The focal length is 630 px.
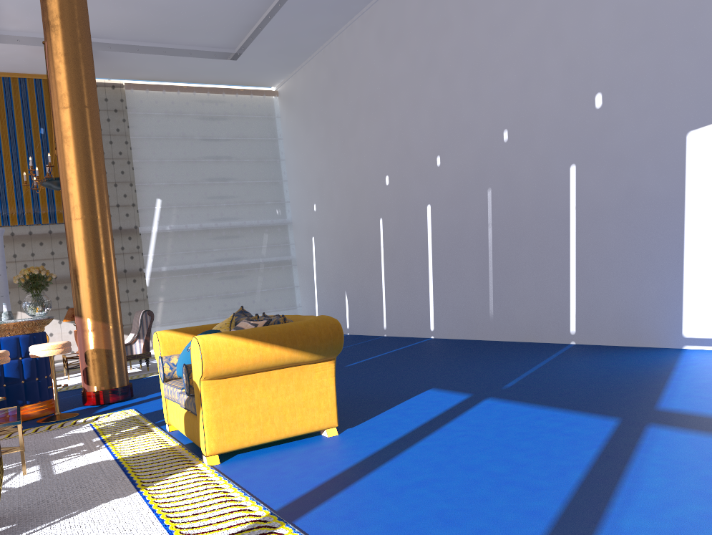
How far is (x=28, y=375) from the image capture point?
6.77 m

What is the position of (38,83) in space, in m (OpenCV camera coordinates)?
(-6.28, -3.64, 12.75)

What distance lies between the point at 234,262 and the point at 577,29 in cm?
922

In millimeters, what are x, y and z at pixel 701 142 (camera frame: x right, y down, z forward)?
(3331, -1200, 6065)

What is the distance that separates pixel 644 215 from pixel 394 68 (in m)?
5.41

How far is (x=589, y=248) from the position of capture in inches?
290

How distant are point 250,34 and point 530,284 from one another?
24.9ft

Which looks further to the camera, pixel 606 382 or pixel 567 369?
pixel 567 369

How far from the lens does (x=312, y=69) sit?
13.4 metres

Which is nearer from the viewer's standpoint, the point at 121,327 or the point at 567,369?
the point at 567,369

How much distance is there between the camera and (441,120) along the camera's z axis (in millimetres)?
9638

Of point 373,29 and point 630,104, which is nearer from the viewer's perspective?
point 630,104

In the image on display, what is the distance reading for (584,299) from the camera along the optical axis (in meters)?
7.50

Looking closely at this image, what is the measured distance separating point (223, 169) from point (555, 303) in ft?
29.2

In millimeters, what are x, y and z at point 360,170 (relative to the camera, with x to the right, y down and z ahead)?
(81, -1819, 11979)

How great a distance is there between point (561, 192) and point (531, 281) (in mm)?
1262

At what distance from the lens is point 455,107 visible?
367 inches

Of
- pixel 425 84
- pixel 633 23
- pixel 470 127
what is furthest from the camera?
pixel 425 84

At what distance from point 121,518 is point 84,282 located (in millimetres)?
4534

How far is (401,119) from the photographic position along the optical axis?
10612 millimetres

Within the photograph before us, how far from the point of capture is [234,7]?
11238 millimetres

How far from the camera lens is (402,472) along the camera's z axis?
3438 mm

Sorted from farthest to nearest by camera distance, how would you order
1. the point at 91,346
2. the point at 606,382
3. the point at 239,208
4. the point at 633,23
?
the point at 239,208 → the point at 91,346 → the point at 633,23 → the point at 606,382
